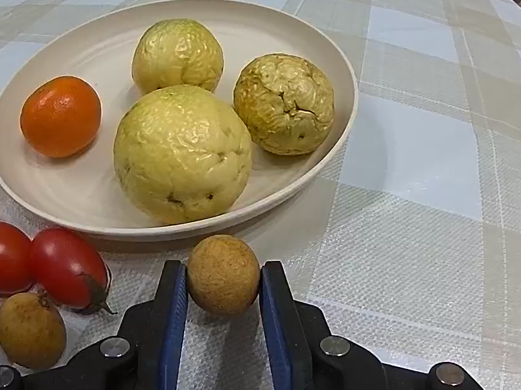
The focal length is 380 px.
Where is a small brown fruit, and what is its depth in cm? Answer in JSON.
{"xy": [222, 266], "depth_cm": 11.7}
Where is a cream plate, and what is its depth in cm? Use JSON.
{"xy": [77, 193], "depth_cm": 18.4}
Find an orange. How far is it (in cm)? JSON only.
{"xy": [59, 117], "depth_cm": 17.2}
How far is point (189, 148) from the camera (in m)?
0.13
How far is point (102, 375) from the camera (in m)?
0.07
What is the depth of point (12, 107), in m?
0.20
